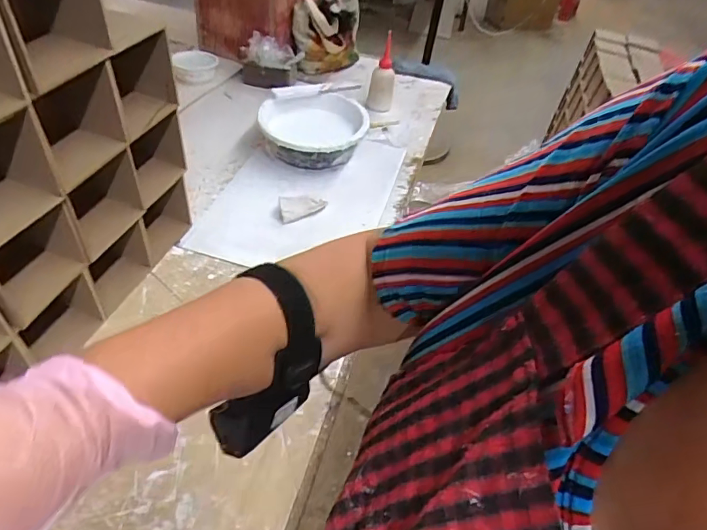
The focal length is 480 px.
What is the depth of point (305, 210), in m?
0.860
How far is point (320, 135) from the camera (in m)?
0.941
